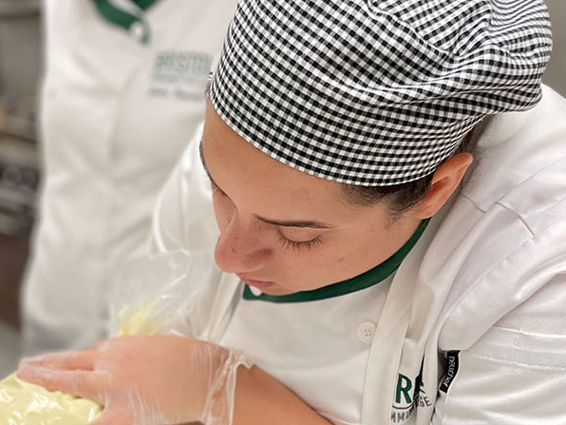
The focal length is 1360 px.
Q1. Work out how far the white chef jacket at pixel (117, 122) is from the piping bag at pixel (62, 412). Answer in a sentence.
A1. A string stretched from the white chef jacket at pixel (117, 122) to the piping bag at pixel (62, 412) would measure 821 millimeters.

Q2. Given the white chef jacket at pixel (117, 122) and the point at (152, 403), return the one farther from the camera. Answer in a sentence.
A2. Between the white chef jacket at pixel (117, 122) and the point at (152, 403), the one lying at greater depth is the white chef jacket at pixel (117, 122).

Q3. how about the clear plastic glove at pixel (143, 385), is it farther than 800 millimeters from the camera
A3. Yep

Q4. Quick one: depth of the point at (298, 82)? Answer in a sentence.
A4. The point at (298, 82) has a depth from the camera of 877 millimeters.

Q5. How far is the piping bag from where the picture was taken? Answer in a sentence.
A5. From where the picture was taken, the piping bag is about 1047 millimeters away.

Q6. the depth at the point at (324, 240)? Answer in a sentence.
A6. The point at (324, 240) lies at roughly 945 millimeters from the camera.

